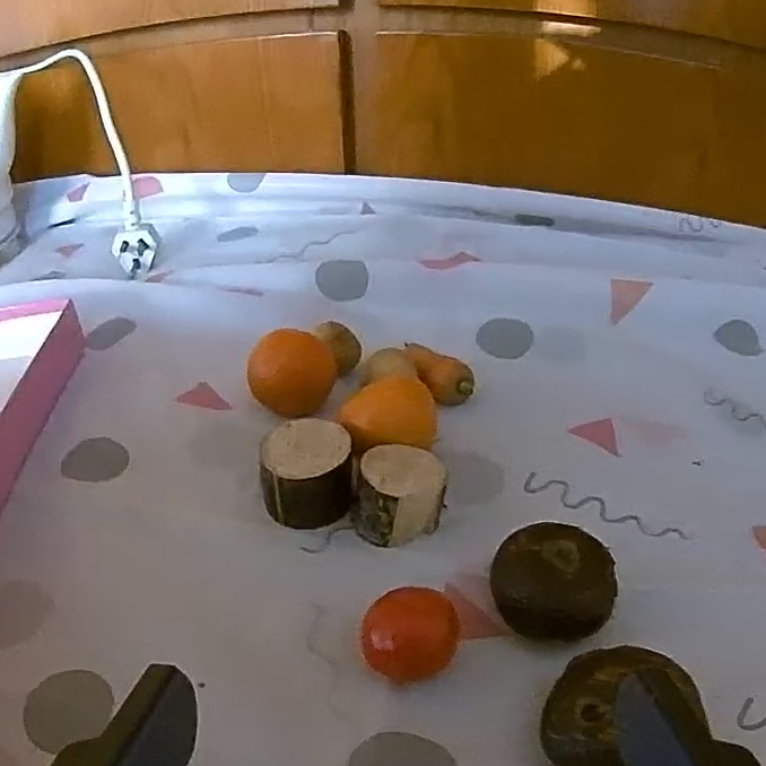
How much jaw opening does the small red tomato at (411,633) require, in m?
Approximately 0.030 m

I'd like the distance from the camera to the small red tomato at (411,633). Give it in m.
Approximately 0.198 m

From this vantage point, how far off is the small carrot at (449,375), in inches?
Approximately 12.3 in

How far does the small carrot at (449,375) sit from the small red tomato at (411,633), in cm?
Approximately 14.8 cm

